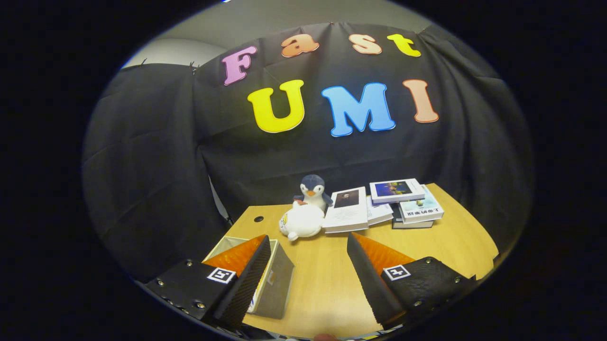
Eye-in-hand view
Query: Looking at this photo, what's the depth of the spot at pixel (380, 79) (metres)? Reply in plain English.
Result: The spot at pixel (380, 79) has a depth from the camera of 0.603 metres.
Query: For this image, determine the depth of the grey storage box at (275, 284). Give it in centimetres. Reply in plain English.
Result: Measured from the camera, the grey storage box at (275, 284) is 28.6 centimetres away.
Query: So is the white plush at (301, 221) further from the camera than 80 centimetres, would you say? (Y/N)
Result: N
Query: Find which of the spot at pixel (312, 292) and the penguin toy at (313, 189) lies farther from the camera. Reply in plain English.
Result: Of the spot at pixel (312, 292) and the penguin toy at (313, 189), the one farther from the camera is the penguin toy at (313, 189).
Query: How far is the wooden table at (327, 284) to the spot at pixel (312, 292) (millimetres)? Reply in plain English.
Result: In the real scene, the wooden table at (327, 284) and the spot at pixel (312, 292) are separated by 54 millimetres, point to point.
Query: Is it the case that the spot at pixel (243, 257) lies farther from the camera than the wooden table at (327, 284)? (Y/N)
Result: N
